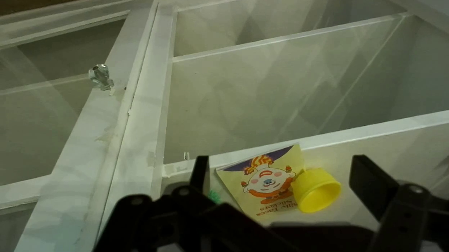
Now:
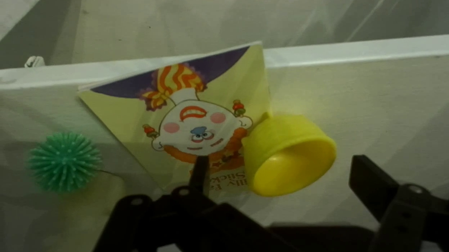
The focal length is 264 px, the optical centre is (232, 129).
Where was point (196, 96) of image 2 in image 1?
[268, 166]
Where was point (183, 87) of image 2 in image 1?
[262, 163]
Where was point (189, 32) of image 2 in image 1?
[234, 98]
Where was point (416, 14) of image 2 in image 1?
[399, 67]
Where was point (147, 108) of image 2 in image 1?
[245, 174]
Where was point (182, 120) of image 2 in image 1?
[260, 177]
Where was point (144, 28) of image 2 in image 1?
[203, 100]
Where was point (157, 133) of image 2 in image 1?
[247, 184]
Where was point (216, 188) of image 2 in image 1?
[274, 210]
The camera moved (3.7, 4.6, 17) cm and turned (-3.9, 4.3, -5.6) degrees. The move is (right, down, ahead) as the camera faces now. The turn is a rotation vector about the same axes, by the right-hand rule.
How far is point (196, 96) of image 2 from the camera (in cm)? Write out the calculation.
In image 1: (268, 166)
Lens distortion: small
With the camera's turn undone = (268, 166) rotated by (3.9, -4.3, 5.6) degrees = (245, 150)
Parallax in y = 150 - 96 = 54 px
Pixels from centre = 150 - 129 = 21 px
Depth = (focal length * move down - pixels from centre * move ahead) / parallax = (264 * 4.6 - 21 * 17) / 54 = (1214.4 - 357) / 54 = 857.4 / 54 = 15.9 cm
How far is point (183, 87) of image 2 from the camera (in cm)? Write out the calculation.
In image 1: (262, 163)
Lens distortion: small
With the camera's turn undone = (262, 163) rotated by (3.9, -4.3, 5.6) degrees = (239, 147)
Parallax in y = 147 - 87 = 60 px
Pixels from centre = 147 - 129 = 18 px
Depth = (focal length * move down - pixels from centre * move ahead) / parallax = (264 * 4.6 - 18 * 17) / 60 = (1214.4 - 306) / 60 = 908.4 / 60 = 15.1 cm
